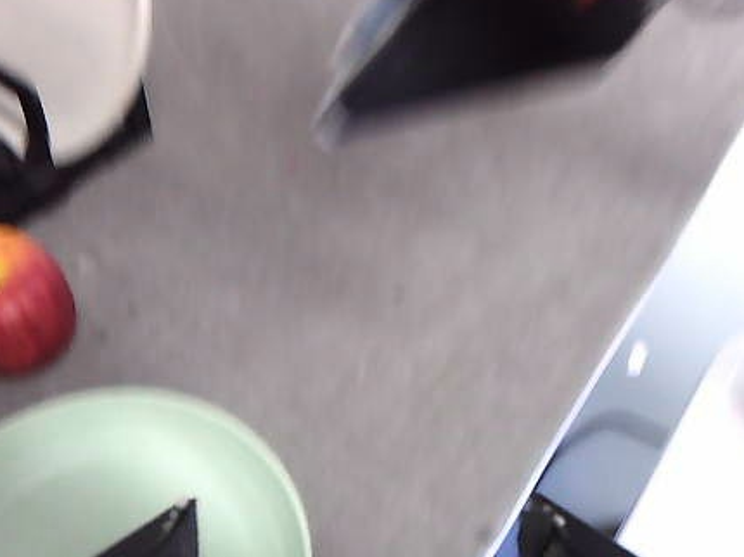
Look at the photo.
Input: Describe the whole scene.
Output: A blurry view of a grey surface shows a red and yellow apple at the left edge, above a pale green round dish. A whitish round object with black parts is in the top left corner, and a dark angular object is at the top. Dark gripper tips show along the bottom, and there is a bright white and bluish area on the right.
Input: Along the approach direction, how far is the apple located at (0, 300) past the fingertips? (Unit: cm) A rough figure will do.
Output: Roughly 28 centimeters
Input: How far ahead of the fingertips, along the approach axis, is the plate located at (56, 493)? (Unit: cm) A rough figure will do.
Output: Roughly 25 centimeters
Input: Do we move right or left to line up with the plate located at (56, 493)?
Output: Left
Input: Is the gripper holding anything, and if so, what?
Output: Nothing that can be seen
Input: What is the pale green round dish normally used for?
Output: Holding or serving food
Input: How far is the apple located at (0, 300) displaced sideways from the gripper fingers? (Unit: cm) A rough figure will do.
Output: 19 centimeters to the left
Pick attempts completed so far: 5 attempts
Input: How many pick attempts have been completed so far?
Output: 5 attempts
